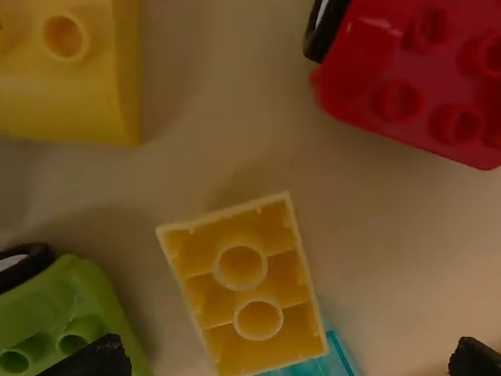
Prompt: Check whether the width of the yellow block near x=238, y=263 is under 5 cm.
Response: Yes

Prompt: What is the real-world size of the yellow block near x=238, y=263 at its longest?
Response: Approx. 4.6 cm

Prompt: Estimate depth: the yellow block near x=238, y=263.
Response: Approx. 9.6 cm

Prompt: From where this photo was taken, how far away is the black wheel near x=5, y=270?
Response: Approx. 9.3 cm

